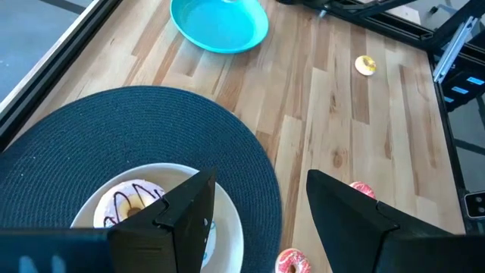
### Fingertips to the white-iced donut near column 132, row 196: how far? Reply in plain English.
The distance from the fingertips to the white-iced donut near column 132, row 196 is 0.243 metres.

### In the camera's picture, would you move the gripper up or down to point at the small pink-red donut near column 292, row 258? Reply in plain English.
In my own camera frame, to point at the small pink-red donut near column 292, row 258 I have to go down.

### The small pink-red donut near column 292, row 258 — how far ahead of the fingertips along the approach axis? Reply in plain English.
Along where the gripper points, the separation between its tips and the small pink-red donut near column 292, row 258 is 0.161 metres.

### Which direction, left or right, aligns the end effector with the small pink-red donut near column 292, row 258? Reply in plain English.
To center on the small pink-red donut near column 292, row 258, the arm must translate right.

